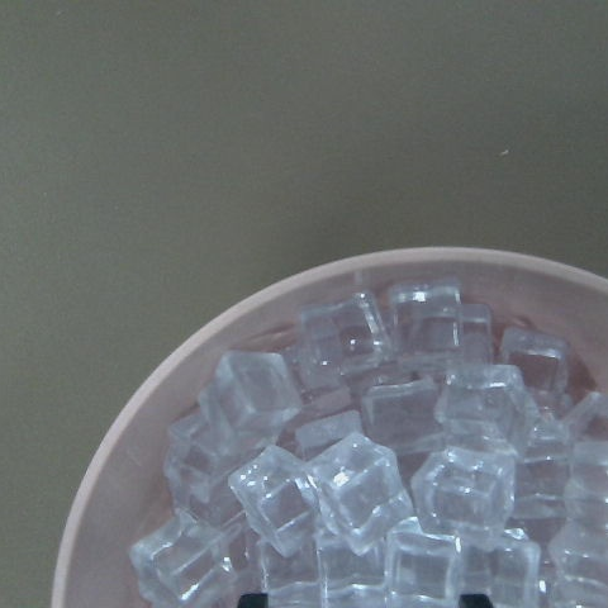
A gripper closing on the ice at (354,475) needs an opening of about 27 millimetres.
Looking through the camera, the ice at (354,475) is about 169 millimetres away.
